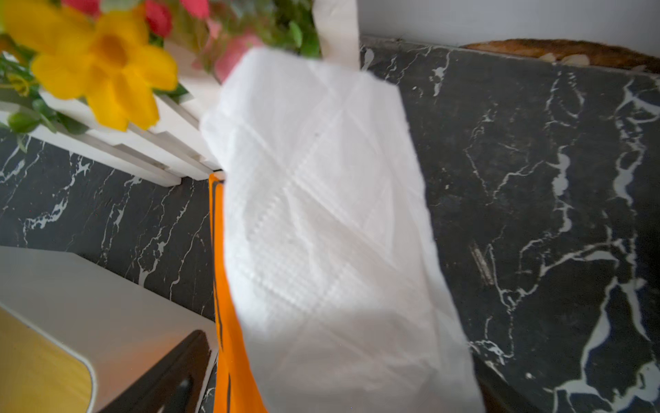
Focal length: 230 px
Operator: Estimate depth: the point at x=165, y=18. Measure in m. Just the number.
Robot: 0.063
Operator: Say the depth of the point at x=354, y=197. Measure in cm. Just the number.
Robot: 5.5
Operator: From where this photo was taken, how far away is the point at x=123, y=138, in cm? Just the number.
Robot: 15.4
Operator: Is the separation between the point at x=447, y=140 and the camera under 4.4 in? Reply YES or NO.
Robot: NO.
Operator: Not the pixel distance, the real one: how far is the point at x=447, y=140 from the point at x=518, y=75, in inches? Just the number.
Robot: 3.0
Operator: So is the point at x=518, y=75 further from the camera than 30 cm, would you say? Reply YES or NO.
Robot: NO.
